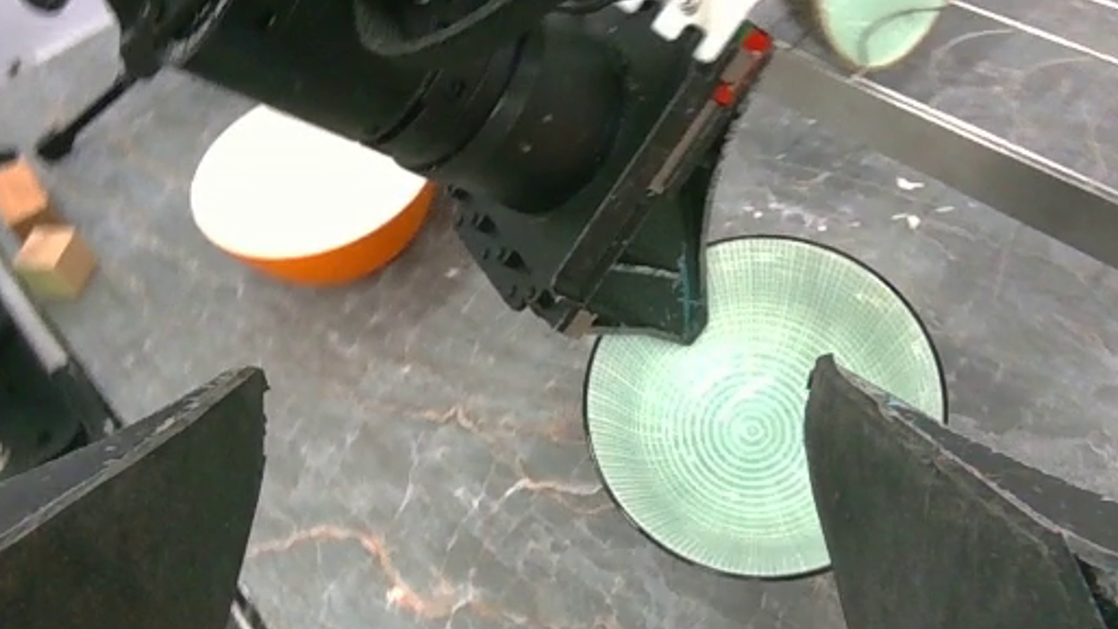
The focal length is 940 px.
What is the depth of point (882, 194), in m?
0.459
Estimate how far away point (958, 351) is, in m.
0.395
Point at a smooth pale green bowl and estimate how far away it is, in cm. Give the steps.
Location: (692, 408)
Edge pixels: (648, 536), (861, 263)
Size in the image = √((861 − 648)² + (536 − 263)²) = 346 px
Actual size ≈ 11.1 cm
Distance = focal length × actual size / size in the image = 940 × 11.1 / 346 = 30.2 cm
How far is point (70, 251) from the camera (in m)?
0.478
